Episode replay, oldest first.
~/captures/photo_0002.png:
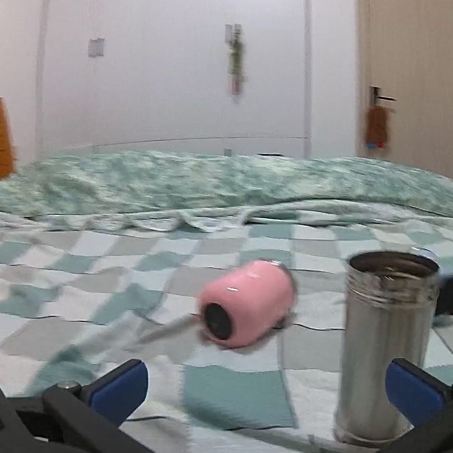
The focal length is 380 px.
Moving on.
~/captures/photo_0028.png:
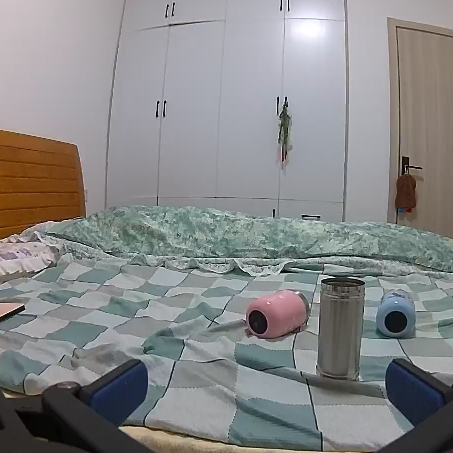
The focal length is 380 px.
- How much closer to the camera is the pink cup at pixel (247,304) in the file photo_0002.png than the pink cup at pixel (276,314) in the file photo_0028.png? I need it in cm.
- 26.9 cm
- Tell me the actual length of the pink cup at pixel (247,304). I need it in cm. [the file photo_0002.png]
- roughly 12.0 cm
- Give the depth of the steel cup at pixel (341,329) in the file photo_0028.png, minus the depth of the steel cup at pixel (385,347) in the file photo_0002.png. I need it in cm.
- 26.6 cm
